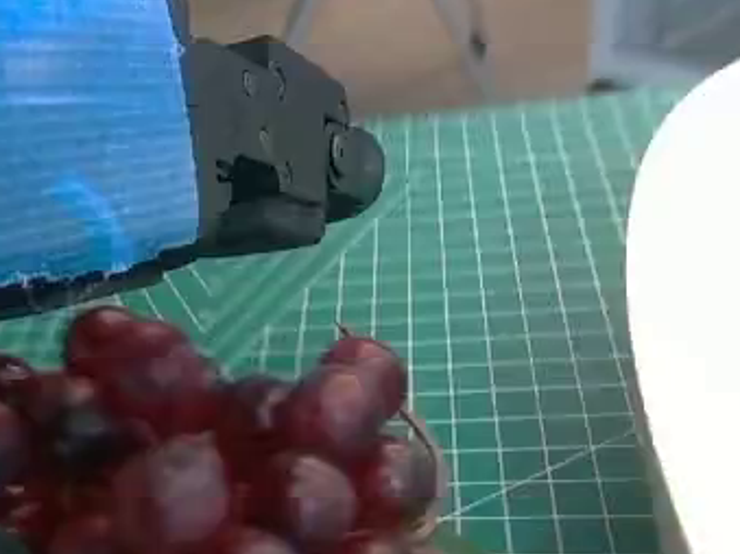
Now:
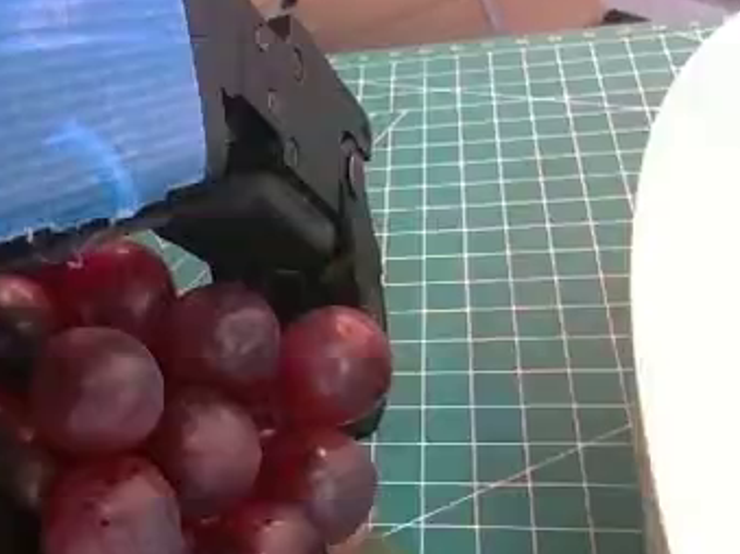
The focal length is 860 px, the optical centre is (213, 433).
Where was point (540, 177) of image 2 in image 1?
[543, 226]
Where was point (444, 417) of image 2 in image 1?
[472, 429]
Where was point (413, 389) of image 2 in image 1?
[444, 406]
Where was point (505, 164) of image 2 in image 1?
[511, 216]
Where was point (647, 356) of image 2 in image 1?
[640, 344]
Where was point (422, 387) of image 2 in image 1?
[451, 404]
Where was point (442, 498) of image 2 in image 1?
[474, 495]
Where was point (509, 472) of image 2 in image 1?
[532, 471]
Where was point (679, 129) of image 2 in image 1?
[657, 173]
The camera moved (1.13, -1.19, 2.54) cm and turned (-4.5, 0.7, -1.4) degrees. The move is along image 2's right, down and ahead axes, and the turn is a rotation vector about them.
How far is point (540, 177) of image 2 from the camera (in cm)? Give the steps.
Same point in image 1: (543, 226)
Lens distortion: small
With the camera's turn undone = (543, 226) rotated by (4.5, -0.7, 1.4) degrees = (544, 162)
Parallax in y = 162 − 177 = -15 px
Pixels from centre = 162 − 433 = -271 px
Depth = (focal length × move down − pixels from centre × move ahead) / parallax = (860 × (-1.19) − (-271) × 2.54) / (-15) = (-1023.4 − (-688.34)) / (-15) = -335.06 / (-15) = 22.3 cm
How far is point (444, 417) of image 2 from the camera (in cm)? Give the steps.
Same point in image 1: (472, 429)
Lens distortion: small
With the camera's turn undone = (472, 429) rotated by (4.5, -0.7, 1.4) degrees = (462, 368)
Parallax in y = 368 − 417 = -49 px
Pixels from centre = 368 − 433 = -65 px
Depth = (focal length × move down − pixels from centre × move ahead) / parallax = (860 × (-1.19) − (-65) × 2.54) / (-49) = (-1023.4 − (-165.1)) / (-49) = -858.3 / (-49) = 17.5 cm
